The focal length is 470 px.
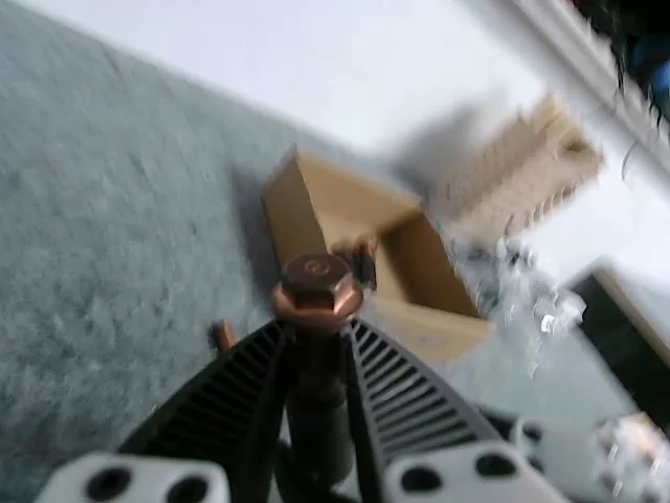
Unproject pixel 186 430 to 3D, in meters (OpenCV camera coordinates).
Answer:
(-0.028, 0.034, 0.090)

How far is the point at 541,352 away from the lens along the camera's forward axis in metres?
0.512

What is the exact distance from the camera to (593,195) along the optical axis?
816 millimetres

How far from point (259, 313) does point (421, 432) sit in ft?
0.693

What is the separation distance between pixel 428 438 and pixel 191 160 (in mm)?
314

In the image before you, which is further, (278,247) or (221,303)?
(278,247)

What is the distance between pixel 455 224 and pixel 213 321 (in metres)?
0.406

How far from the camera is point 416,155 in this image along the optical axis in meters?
0.633

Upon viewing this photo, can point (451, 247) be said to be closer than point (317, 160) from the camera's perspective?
No

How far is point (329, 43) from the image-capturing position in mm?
470

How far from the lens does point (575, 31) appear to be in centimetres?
54.4

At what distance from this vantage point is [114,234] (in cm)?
26.0

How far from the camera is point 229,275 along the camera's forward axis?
0.294 meters

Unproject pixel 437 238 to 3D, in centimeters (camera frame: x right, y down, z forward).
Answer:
(9.2, -1.2, 42.4)

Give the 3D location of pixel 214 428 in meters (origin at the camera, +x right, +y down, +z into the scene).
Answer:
(-0.023, 0.034, 0.091)

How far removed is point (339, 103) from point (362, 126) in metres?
0.049

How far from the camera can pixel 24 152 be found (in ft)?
0.855

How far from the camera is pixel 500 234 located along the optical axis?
636 mm

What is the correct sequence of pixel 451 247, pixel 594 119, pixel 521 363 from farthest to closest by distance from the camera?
pixel 594 119
pixel 451 247
pixel 521 363

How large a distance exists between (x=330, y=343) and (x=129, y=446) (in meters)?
0.048

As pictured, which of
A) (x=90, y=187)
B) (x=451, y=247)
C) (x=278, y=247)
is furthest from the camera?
(x=451, y=247)

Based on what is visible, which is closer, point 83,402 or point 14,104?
point 83,402

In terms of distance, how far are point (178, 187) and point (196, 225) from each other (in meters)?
0.036
